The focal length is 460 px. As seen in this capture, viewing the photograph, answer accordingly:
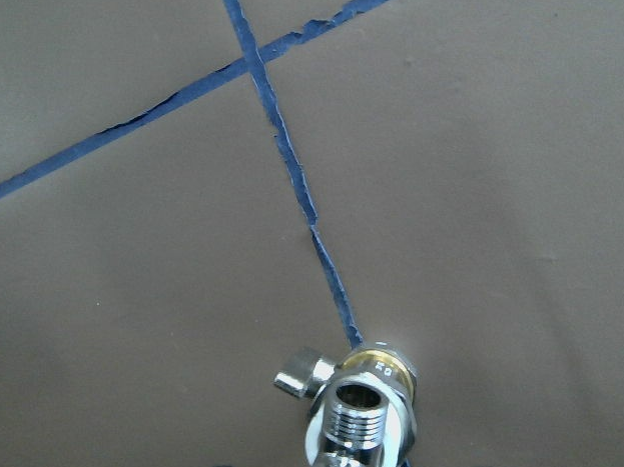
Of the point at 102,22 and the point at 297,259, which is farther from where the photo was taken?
the point at 102,22

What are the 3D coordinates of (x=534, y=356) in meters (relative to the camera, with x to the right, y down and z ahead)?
(0.114, 0.063, 0.238)

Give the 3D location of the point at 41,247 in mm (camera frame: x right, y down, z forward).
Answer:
(-185, 10, 316)

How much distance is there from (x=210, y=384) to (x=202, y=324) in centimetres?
3.7

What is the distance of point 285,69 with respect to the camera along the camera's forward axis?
27.1 cm

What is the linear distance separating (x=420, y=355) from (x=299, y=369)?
0.081m

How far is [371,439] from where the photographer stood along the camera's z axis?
0.164 meters

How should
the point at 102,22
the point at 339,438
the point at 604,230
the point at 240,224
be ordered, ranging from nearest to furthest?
the point at 339,438 → the point at 604,230 → the point at 240,224 → the point at 102,22

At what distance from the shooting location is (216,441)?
28.4 cm

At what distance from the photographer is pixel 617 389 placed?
22.9 cm

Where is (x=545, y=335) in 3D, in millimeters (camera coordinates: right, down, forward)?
(119, 52, 237)

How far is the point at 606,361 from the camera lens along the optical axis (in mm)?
230

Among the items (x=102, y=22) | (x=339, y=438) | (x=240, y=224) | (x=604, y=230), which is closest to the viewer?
(x=339, y=438)

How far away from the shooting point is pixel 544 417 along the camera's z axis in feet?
0.778

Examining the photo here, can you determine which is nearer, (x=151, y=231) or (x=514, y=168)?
(x=514, y=168)

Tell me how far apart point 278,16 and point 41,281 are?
235mm

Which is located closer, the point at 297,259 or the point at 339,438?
the point at 339,438

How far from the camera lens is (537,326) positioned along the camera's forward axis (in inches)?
9.36

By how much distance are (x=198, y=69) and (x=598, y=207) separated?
0.237 metres

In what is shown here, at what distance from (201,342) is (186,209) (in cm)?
8.3

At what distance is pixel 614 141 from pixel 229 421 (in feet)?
0.857

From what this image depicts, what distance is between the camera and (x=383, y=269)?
25.8cm

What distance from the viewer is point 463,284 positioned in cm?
24.7
